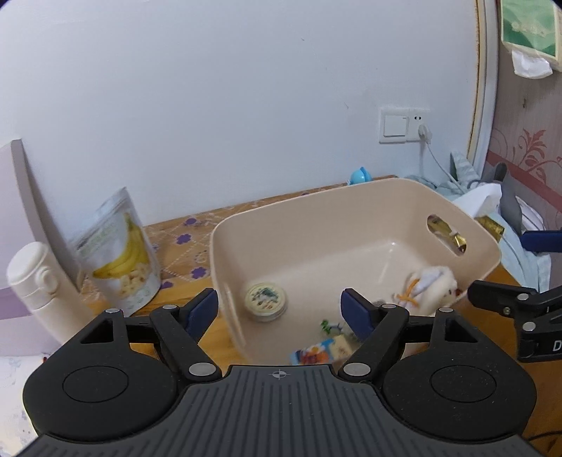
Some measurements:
How far is the bench located at (x=168, y=287) located from the banana chip pouch located at (x=119, y=253)?
(A) 0.162 meters (B) 0.039 meters (C) 0.100 meters (D) 0.062 meters

C

Farther one, the beige bin located at (x=397, y=191) or the colourful packet located at (x=316, y=351)?
(A) the colourful packet (B) the beige bin

B

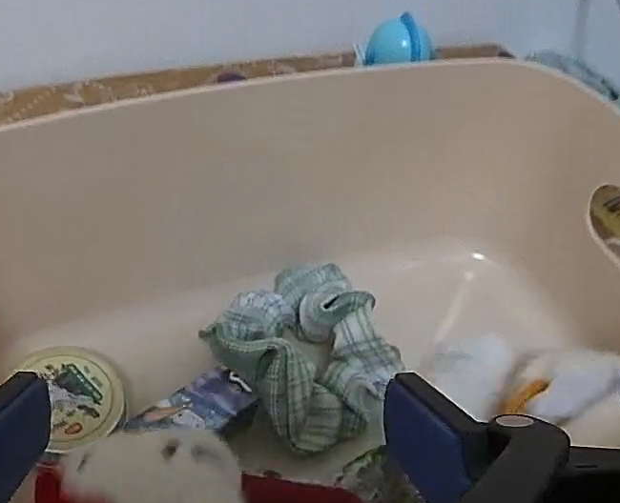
How far is the green checked scrunchie located at (x=303, y=354) located from the beige plastic bin located at (x=127, y=202)?
(A) 0.180 meters (B) 0.026 meters (C) 0.049 meters (D) 0.094 meters

D

Farther one, pixel (x=568, y=317) or the green checked scrunchie located at (x=303, y=354)?
(A) pixel (x=568, y=317) (B) the green checked scrunchie located at (x=303, y=354)

A

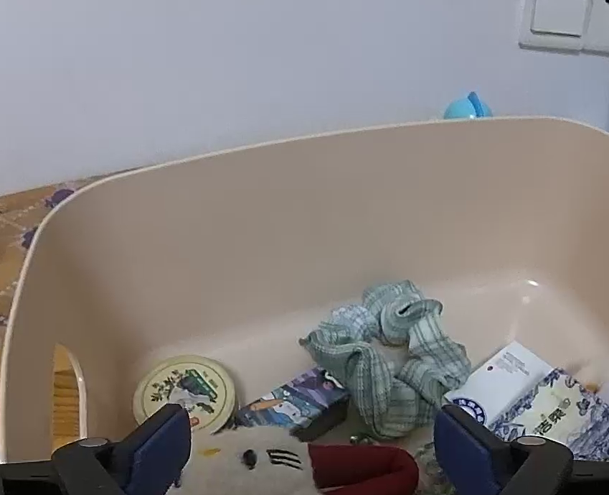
How far is pixel (x=260, y=49) located from the beige bin located at (x=243, y=217)?
(A) 1.795 meters (B) 0.469 meters (C) 0.240 meters (D) 0.918 meters

C

Farther one, the plaid scrunchie located at (x=387, y=361) or the plush cat located at (x=259, y=479)?
(A) the plush cat (B) the plaid scrunchie

B

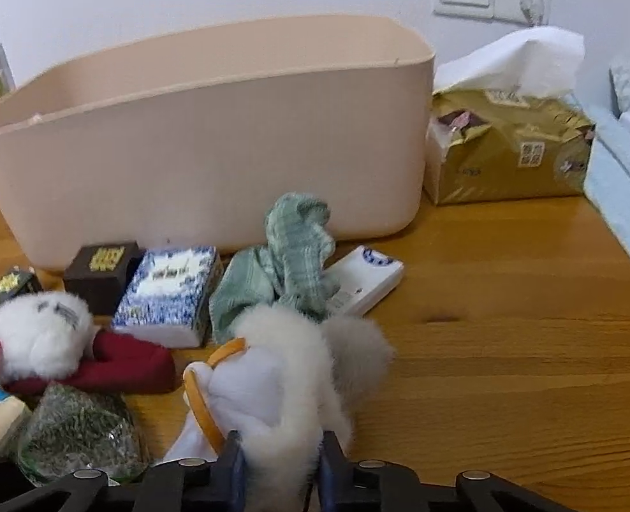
How far is pixel (x=519, y=296) located from the green checked fabric scrunchie located at (x=287, y=262)?
(A) 0.052 meters (B) 0.032 meters (C) 0.086 meters (D) 0.141 meters

D

Farther one, the white-and-red plush slipper located at (x=58, y=338) or pixel (x=465, y=199)?
(A) the white-and-red plush slipper located at (x=58, y=338) (B) pixel (x=465, y=199)

B

